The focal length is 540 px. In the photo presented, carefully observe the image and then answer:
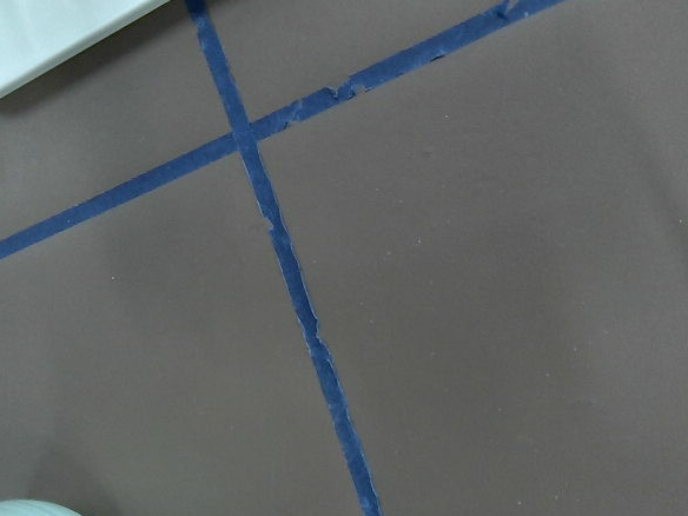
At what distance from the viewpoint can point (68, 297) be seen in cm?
30.3

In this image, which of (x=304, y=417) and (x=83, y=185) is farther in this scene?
(x=83, y=185)

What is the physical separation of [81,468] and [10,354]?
79 millimetres

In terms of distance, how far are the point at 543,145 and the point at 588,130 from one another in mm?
18

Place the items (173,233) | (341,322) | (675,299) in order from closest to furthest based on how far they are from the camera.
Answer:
1. (675,299)
2. (341,322)
3. (173,233)

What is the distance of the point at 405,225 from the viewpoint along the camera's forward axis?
24.9 centimetres

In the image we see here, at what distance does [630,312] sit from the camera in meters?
0.23

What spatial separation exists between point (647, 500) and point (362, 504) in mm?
124

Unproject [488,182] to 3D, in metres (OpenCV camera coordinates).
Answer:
(0.063, -0.033, 0.238)

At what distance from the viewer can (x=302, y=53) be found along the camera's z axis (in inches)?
10.12

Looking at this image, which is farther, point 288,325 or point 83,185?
point 83,185

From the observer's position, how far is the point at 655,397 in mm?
225

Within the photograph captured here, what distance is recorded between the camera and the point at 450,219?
0.798 ft

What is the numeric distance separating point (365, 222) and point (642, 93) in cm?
12.6

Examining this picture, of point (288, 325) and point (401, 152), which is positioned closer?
point (401, 152)

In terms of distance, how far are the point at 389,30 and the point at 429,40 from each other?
0.02 metres

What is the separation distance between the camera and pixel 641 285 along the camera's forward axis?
0.735 feet

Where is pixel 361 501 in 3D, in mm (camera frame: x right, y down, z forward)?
(8, 117, 262)

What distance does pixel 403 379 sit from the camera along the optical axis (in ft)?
0.83

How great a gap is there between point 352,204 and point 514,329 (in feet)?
0.30

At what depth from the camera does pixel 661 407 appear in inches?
8.85

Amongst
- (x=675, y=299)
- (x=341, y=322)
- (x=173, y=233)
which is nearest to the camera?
(x=675, y=299)

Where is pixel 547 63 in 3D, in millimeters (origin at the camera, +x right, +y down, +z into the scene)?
(85, -82, 228)
